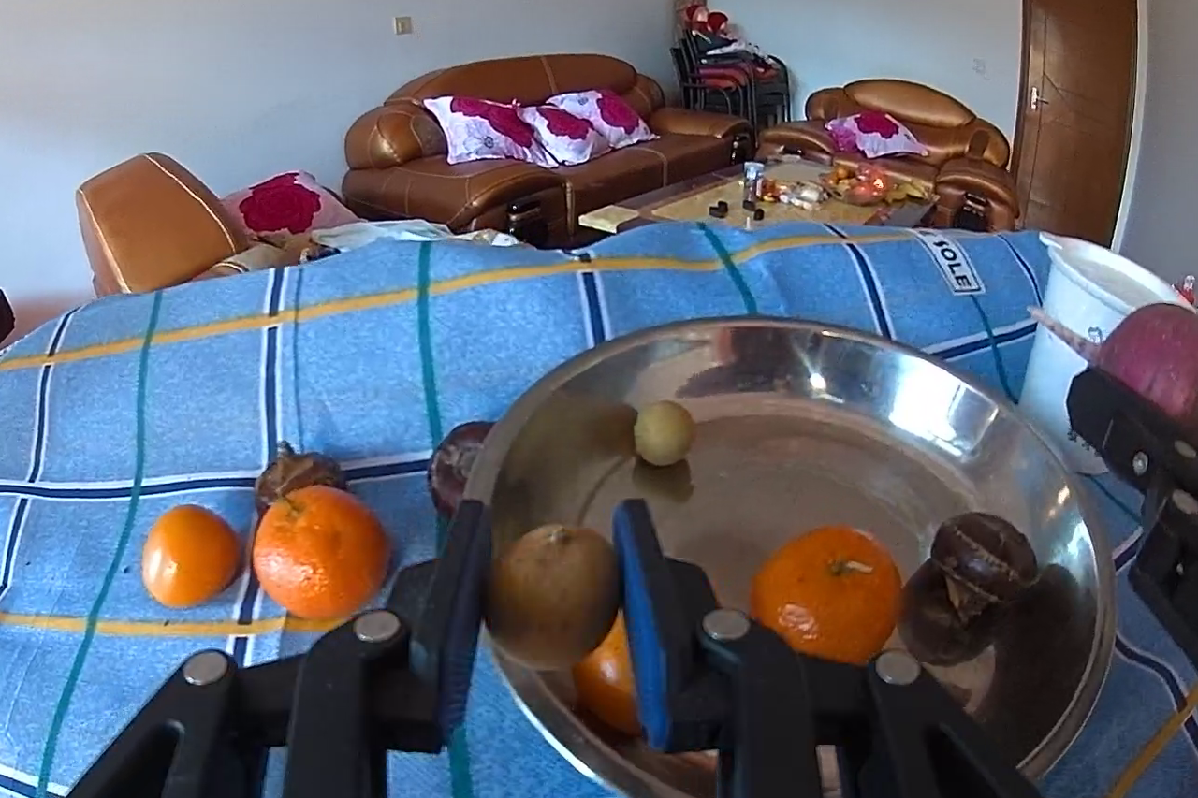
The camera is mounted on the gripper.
Q1. The small yellow-green fruit at <664, 432> — how wide is it in reality?
A1. roughly 2.7 cm

Q2. How far back from the lens is the brown round fruit at <554, 596>?
A2. 9.7 cm or so.

Q3. Hey, which is nearer the camera, the table at <194, 343> or the dark mangosteen at <975, 573>?
A3. That's the dark mangosteen.

